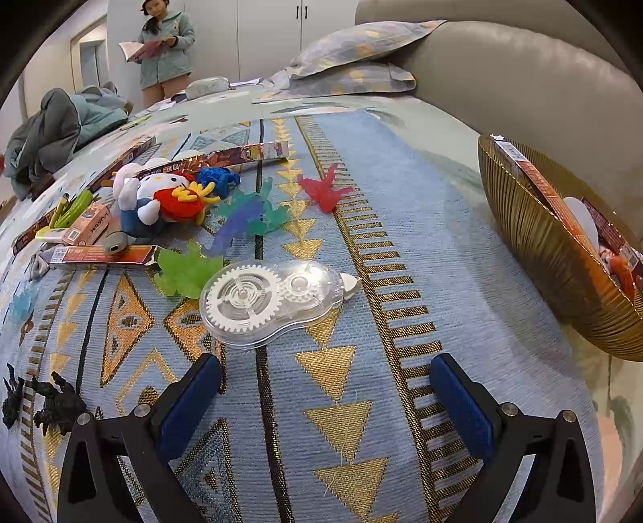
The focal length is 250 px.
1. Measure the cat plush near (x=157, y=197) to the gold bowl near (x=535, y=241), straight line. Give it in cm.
24.8 cm
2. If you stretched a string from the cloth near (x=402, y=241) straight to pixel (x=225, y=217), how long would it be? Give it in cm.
12.5 cm
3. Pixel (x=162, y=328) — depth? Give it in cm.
11.6 cm
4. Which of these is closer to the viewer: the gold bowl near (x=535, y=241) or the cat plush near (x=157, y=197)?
The gold bowl
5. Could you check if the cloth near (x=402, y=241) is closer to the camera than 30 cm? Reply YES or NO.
YES
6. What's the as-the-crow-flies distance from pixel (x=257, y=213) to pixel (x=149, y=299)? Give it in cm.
8.9 cm
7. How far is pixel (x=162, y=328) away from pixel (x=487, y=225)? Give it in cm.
25.4 cm
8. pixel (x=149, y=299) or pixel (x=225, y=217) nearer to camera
Pixel (x=149, y=299)
